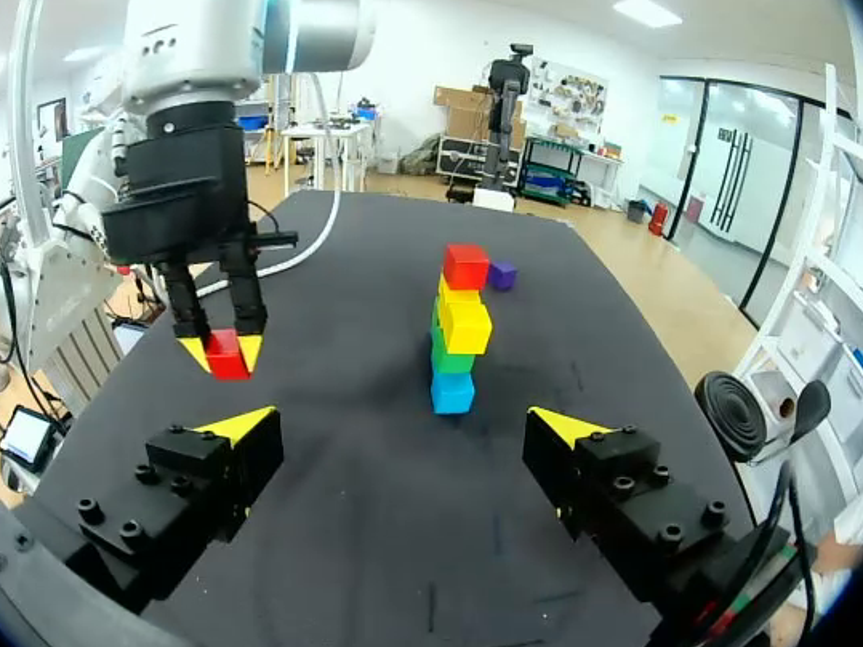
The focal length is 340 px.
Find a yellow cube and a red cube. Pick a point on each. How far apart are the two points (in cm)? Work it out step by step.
Yellow cube: at (466, 329), depth ≈ 25.3 cm
Red cube: at (466, 265), depth ≈ 27.4 cm
Difference in the image plane ≈ 5.0 cm
Depth difference = 27.4 - 25.3 = 2.1 cm
Straight-line distance = √(difference in the image plane² + depth difference²) = √(5.0² + 2.1²) = 5.4 cm
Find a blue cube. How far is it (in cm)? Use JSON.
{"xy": [453, 393], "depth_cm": 27.2}
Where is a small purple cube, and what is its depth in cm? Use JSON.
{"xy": [503, 273], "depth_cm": 45.9}
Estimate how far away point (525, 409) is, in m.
0.294
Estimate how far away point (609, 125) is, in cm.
378.8
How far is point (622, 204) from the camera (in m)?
4.220
